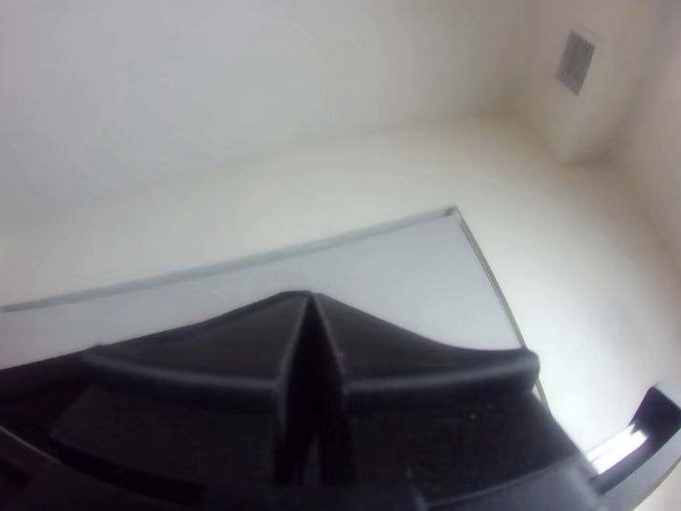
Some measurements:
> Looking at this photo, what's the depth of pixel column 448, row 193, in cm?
102.3cm.
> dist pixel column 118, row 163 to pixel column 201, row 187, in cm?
31.6cm.
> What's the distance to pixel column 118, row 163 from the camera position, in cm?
87.4cm.
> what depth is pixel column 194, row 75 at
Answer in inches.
28.7in.
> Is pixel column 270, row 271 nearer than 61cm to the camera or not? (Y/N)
N.
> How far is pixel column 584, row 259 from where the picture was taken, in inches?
35.8in.
